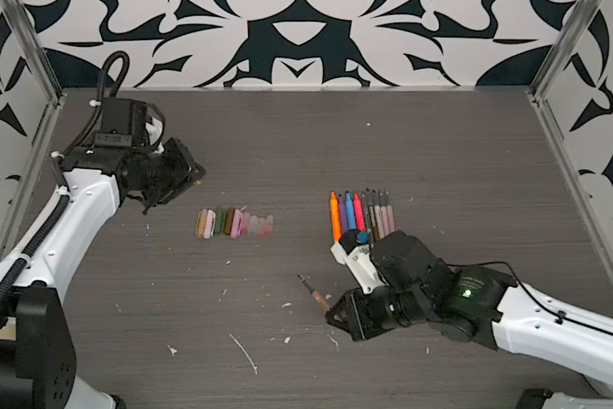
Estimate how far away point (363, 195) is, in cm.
103.5
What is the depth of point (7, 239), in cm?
103.8
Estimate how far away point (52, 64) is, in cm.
122.1
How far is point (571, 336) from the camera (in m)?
0.503
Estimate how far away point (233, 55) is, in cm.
120.5
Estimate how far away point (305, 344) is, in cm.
86.2
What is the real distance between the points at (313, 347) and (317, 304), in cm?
11.3
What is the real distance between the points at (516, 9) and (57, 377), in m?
1.093
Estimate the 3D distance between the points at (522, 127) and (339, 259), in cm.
70.3
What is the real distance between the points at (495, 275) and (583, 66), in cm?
74.5
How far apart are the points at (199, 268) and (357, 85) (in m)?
0.606
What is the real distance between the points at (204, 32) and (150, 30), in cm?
11.9
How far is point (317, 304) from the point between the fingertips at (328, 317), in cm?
2.6
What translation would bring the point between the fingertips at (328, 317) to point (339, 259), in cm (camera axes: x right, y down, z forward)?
1.2, -9.7, -3.5
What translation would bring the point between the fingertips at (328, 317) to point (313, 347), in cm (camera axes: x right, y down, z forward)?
-1.8, 7.6, 7.6
